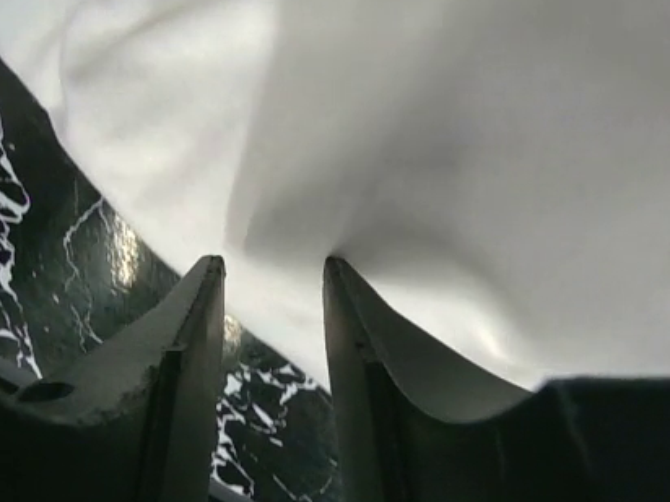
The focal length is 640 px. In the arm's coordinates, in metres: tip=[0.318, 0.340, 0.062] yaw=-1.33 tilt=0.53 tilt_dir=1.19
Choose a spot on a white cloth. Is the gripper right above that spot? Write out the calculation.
White cloth: pixel (459, 44)
Spot straight below the gripper: (297, 240)
Offset right in the image ≈ 0.032 m
Offset up in the image ≈ 0.055 m
Image right, in the arm's axes = (cos(yaw), sin(yaw)) = (cos(-1.33), sin(-1.33)) = (0.238, -0.971)
Image up, in the arm's axes = (-sin(yaw), cos(yaw)) = (0.971, 0.238)
Move = offset right × image right + offset up × image up = 0.032 × (0.238, -0.971) + 0.055 × (0.971, 0.238) = (0.061, -0.018) m
Goal = tip + move = (0.318, 0.340) + (0.061, -0.018) = (0.379, 0.322) m
Length of the move = √(0.061² + (-0.018)²) = 0.064 m
Lined up (within 0.02 m)? 0.064 ≥ 0.02, so no
